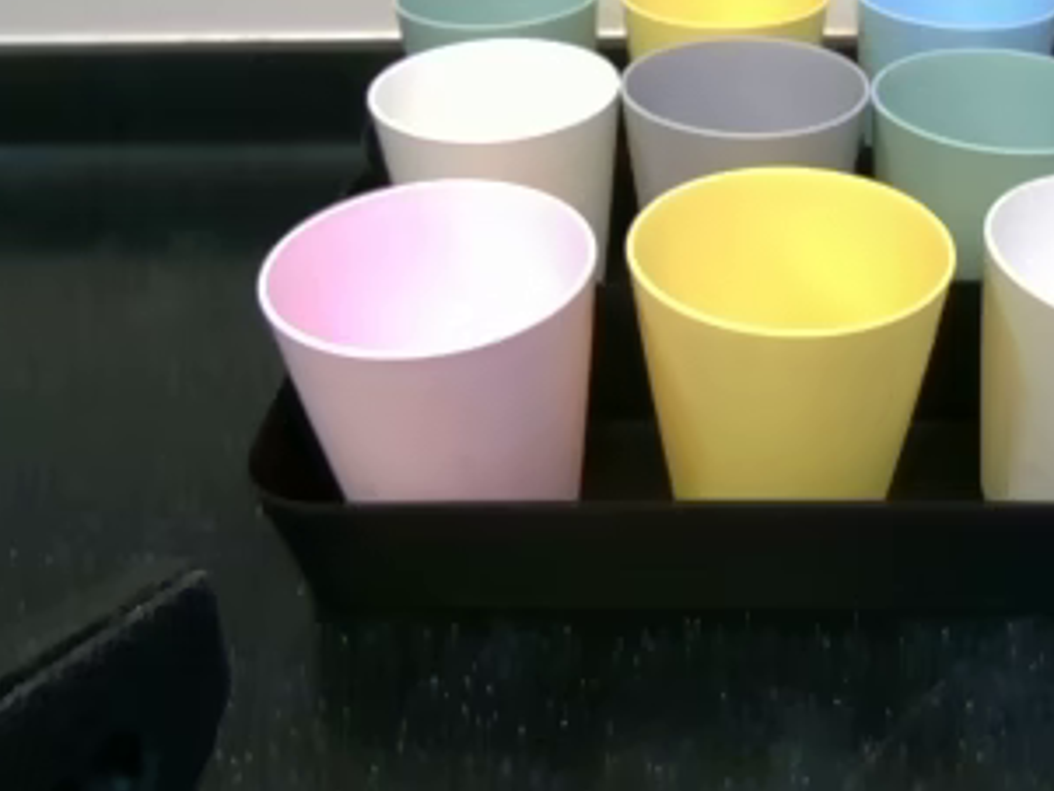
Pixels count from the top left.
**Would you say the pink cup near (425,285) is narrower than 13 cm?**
yes

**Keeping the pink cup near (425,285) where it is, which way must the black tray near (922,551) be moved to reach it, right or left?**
left

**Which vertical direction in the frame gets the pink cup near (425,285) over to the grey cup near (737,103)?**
up

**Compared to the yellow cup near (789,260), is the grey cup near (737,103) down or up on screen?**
up

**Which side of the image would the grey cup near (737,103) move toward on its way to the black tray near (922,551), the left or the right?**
right

